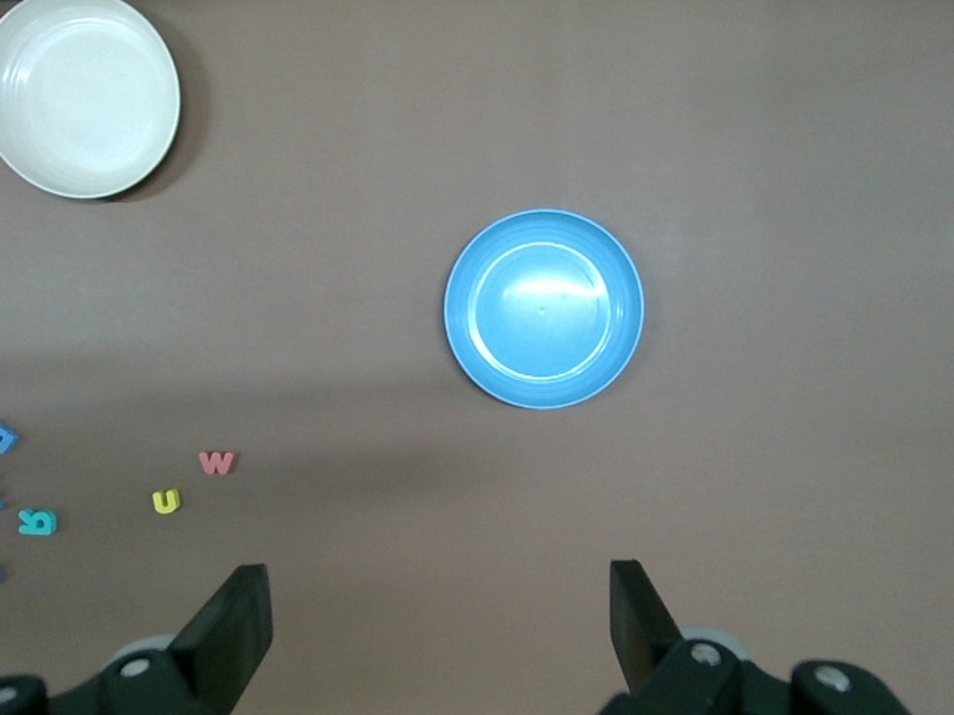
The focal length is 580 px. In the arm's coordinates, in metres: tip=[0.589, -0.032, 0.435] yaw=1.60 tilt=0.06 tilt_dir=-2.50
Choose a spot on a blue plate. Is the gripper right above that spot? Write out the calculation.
Blue plate: at (544, 309)
Spot straight below the gripper: (481, 389)
Error right in the image ≈ 0.065 m
Error up in the image ≈ 0.082 m
Image right, in the arm's axes = (cos(yaw), sin(yaw)) = (cos(1.60), sin(1.60)) = (-0.029, 1.000)
Image up, in the arm's axes = (-sin(yaw), cos(yaw)) = (-1.000, -0.029)
Move = error right × image right + error up × image up = 0.065 × (-0.029, 1.000) + 0.082 × (-1.000, -0.029) = (-0.084, 0.063) m
Goal = tip + move = (0.589, -0.032) + (-0.084, 0.063) = (0.505, 0.031) m
Distance to move = √((-0.084)² + 0.063²) = 0.105 m
Lined up (within 0.02 m)? 0.105 ≥ 0.02, so no
